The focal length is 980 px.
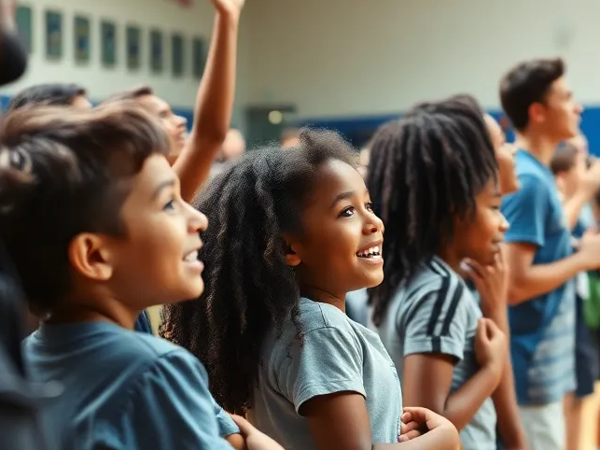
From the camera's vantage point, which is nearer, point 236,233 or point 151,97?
point 236,233

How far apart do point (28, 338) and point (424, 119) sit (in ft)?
4.44

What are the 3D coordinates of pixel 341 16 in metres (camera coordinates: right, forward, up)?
(0.72, 17.08, 3.66)

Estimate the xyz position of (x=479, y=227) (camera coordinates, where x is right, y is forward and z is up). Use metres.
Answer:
(0.42, 2.26, -0.01)

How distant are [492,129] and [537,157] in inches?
34.5

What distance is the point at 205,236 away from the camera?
177 centimetres

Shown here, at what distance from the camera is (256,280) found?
1675 millimetres

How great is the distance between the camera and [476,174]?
7.55 feet

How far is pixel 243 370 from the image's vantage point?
1680mm

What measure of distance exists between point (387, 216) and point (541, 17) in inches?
549

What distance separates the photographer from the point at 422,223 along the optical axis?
2.24 m

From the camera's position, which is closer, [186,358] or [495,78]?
[186,358]

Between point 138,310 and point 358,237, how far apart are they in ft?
1.89

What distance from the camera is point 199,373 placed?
1.14 metres

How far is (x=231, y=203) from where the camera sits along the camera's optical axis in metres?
1.76

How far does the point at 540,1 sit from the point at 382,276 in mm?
14510

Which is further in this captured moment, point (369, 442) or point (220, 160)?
point (220, 160)

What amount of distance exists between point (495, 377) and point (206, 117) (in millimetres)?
821

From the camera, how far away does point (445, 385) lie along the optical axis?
1943 mm

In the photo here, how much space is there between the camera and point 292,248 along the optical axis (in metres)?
1.73

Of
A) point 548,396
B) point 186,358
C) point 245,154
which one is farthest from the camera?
point 548,396

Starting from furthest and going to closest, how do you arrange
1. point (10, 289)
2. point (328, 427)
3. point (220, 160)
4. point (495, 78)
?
point (495, 78) > point (220, 160) > point (328, 427) > point (10, 289)

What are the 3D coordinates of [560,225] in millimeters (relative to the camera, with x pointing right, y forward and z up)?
(832, 3076, -3)
